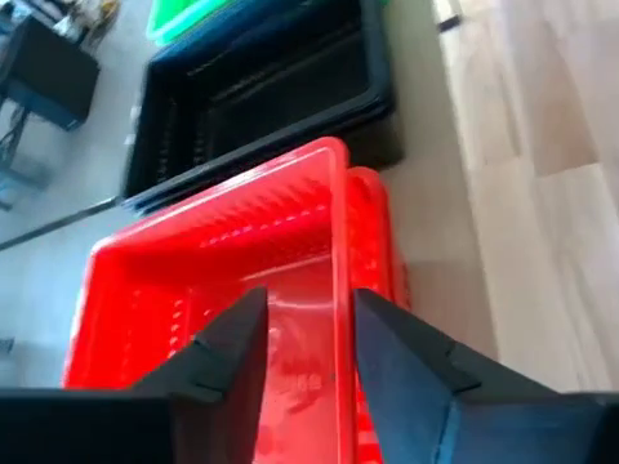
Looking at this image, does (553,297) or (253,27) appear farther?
(553,297)

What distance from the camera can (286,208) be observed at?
16.7 cm

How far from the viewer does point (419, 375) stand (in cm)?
6.9

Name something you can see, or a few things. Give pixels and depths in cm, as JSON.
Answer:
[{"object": "top red basket", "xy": [237, 263], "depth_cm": 20.5}]

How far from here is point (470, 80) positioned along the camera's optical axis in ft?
1.279

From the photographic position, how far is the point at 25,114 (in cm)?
338.1

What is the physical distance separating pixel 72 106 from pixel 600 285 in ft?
11.065

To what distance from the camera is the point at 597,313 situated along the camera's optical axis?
27.6cm

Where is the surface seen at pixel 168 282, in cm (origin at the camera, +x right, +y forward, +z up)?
(-7.5, 21.6, -2.7)

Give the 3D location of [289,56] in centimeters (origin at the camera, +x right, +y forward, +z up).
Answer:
(-1.4, 28.0, 11.8)

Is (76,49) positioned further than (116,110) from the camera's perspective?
Yes

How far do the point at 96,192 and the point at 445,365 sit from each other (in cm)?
277.9

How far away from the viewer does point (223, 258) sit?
0.660 ft

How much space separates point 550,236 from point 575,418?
0.304 m

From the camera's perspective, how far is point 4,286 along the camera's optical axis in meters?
2.738

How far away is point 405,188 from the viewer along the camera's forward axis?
0.209 metres

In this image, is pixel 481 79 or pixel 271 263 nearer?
pixel 271 263

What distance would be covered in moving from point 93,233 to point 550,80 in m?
2.473
